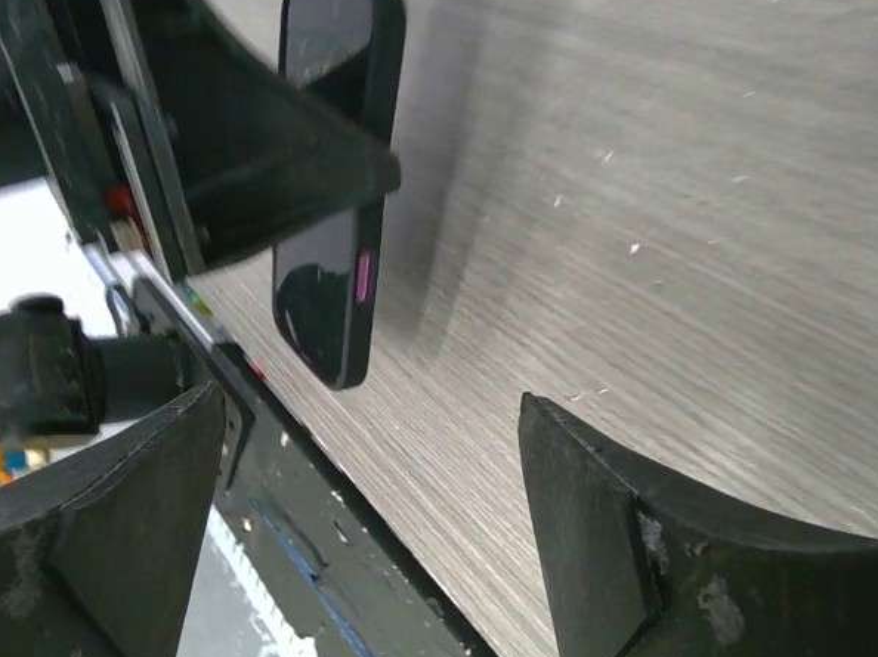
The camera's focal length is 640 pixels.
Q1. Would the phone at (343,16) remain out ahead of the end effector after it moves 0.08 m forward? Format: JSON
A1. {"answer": true}

